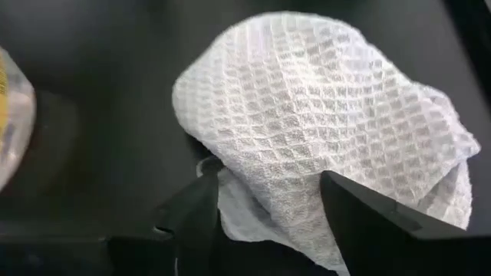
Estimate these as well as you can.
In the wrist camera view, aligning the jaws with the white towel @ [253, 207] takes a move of 0.7 cm left and 2.6 cm down.
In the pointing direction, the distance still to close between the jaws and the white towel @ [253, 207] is 1.8 cm.
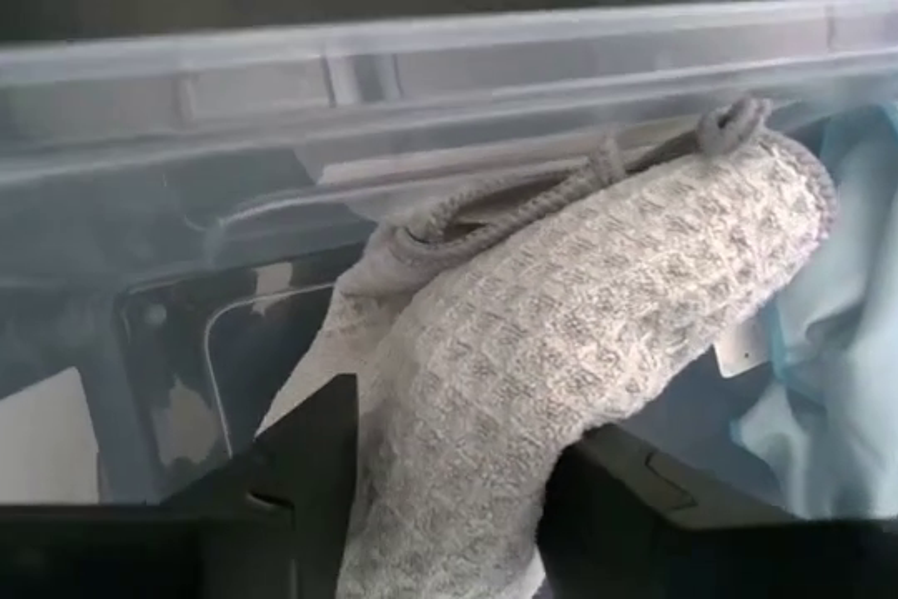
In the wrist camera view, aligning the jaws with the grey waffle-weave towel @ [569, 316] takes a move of 1.7 cm right and 2.4 cm up.
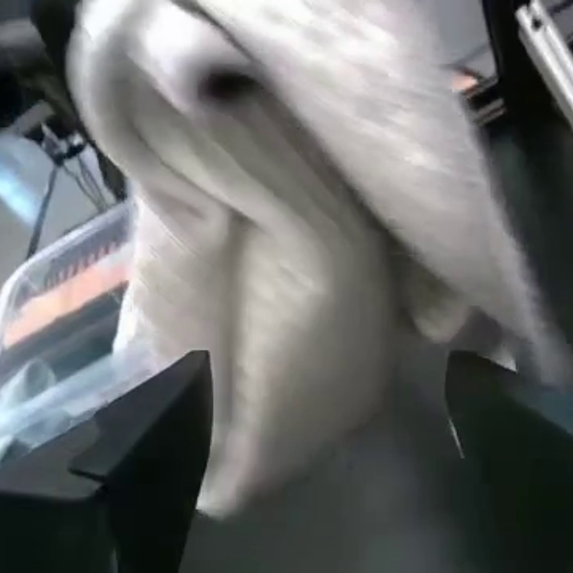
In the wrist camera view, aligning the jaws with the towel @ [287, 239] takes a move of 1.1 cm left and 3.1 cm up.
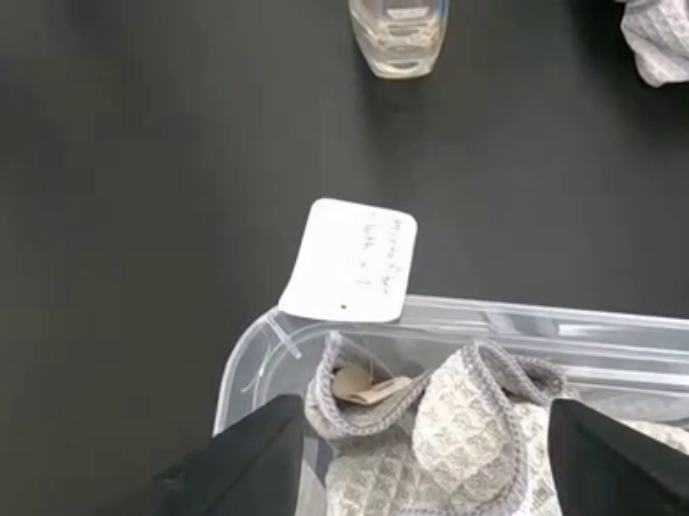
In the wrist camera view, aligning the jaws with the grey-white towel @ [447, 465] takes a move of 0.7 cm right and 3.2 cm down.
